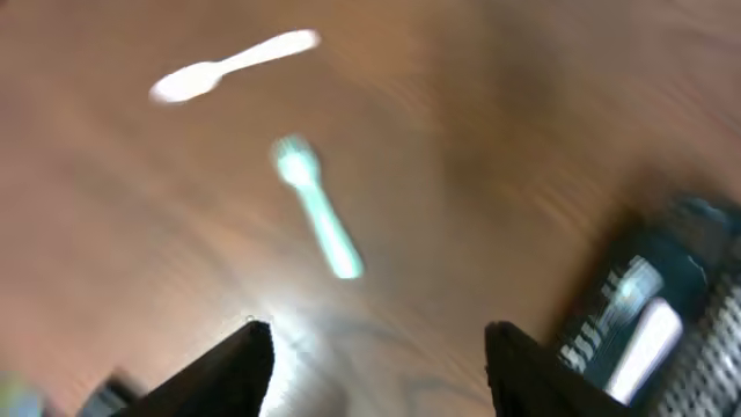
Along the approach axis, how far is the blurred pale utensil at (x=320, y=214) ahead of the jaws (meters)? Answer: 0.272 m
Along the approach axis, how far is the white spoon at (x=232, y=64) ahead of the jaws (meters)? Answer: 0.354 m
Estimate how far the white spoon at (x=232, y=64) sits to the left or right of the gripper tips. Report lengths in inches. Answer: 5.9 in to the left
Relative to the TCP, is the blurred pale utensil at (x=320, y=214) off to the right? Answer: no
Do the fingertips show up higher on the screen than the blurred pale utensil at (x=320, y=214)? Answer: no
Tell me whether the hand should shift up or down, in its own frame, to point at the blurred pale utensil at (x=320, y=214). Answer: down
